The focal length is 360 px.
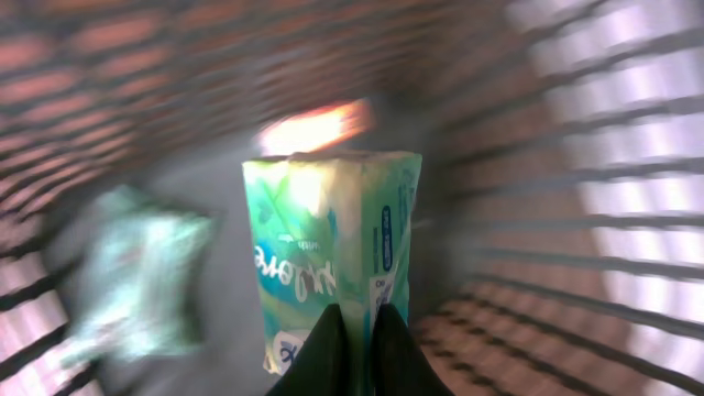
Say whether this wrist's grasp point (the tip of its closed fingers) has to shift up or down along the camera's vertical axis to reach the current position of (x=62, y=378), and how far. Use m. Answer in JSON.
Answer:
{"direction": "down", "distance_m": 0.076}

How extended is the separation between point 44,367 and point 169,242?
0.10m

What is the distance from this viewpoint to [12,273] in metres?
0.21

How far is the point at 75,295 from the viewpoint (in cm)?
24.6

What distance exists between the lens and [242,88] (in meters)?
0.21

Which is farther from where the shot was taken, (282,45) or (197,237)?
(197,237)

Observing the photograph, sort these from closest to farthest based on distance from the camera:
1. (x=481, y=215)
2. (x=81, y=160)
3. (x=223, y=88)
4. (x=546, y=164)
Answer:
1. (x=223, y=88)
2. (x=81, y=160)
3. (x=546, y=164)
4. (x=481, y=215)

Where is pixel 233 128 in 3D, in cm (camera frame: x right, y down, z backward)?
(-9.4, -5.5, -27.5)

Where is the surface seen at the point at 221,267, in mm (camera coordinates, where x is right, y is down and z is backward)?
(-112, 58, -298)

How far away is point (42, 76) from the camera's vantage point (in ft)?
0.43

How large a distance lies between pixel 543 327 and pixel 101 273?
13.29 inches

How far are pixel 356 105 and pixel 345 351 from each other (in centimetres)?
27.5

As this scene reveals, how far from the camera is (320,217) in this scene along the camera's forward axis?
0.09 metres

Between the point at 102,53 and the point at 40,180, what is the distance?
136 mm

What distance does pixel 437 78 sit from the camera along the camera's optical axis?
1.052ft

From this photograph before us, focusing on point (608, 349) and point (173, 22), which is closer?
point (173, 22)

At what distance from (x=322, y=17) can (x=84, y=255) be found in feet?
0.78

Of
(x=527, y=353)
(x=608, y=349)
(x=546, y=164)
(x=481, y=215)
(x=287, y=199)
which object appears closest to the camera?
(x=287, y=199)

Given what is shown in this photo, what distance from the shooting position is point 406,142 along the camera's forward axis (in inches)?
13.74

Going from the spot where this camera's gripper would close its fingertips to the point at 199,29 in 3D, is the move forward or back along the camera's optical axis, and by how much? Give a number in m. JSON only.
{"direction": "forward", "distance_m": 0.044}

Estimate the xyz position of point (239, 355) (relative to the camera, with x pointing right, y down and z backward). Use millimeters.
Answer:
(-98, 133, -301)

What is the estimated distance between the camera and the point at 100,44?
0.13 meters

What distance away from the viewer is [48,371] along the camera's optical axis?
0.685ft

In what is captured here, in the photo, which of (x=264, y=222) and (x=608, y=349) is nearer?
(x=264, y=222)

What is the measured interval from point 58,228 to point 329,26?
238 millimetres

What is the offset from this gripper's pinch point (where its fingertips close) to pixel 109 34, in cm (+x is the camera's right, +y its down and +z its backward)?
(-8.5, -9.1, -2.8)

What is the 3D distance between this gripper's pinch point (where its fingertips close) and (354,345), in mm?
14
